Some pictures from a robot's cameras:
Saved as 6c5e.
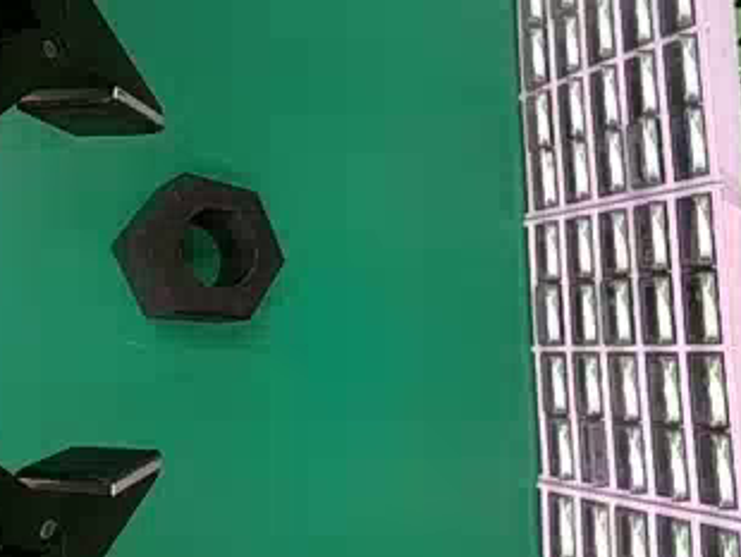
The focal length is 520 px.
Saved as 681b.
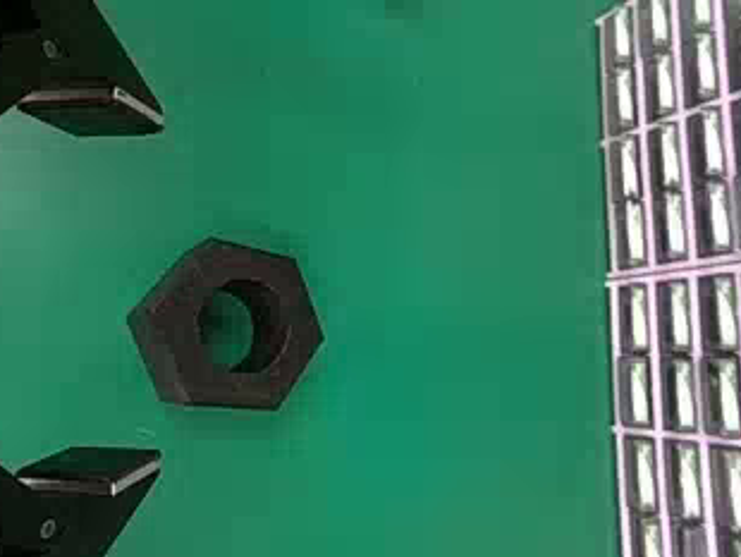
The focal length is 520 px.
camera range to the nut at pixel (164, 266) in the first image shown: 30 centimeters
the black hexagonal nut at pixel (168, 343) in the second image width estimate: 10 centimeters
